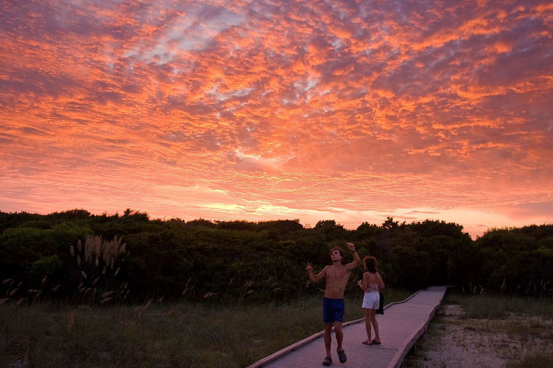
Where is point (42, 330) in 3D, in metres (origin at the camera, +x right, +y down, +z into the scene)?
(-4.53, 2.85, 8.10)

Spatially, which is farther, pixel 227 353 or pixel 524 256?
pixel 524 256

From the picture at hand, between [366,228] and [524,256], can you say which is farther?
[366,228]

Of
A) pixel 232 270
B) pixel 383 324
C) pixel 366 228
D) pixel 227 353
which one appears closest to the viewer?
pixel 227 353

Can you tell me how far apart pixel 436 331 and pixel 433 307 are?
200 cm

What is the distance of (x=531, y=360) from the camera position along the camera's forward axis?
8363 mm

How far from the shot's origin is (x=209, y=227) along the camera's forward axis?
82.2 ft

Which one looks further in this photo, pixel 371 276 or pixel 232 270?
pixel 232 270

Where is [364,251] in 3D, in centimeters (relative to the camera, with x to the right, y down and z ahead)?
(439, 342, 2114)

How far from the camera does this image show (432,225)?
91.3 feet

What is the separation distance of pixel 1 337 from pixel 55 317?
6.66ft

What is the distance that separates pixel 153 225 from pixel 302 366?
12992 millimetres

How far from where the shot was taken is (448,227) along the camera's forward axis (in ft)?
89.1

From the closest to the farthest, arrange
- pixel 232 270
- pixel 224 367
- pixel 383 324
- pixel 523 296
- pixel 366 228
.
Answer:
pixel 224 367 → pixel 383 324 → pixel 232 270 → pixel 523 296 → pixel 366 228

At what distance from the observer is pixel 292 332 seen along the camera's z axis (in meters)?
9.97

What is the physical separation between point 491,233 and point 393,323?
681 inches

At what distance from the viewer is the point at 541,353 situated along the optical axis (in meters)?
9.34

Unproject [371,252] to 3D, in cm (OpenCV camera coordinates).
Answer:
(511, 370, 2260)

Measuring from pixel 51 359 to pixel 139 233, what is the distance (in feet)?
33.1

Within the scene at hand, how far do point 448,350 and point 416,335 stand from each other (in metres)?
1.35

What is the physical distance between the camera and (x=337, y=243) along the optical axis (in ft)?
70.3

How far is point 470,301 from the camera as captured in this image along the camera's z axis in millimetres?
18023

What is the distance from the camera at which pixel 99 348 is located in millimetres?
7716
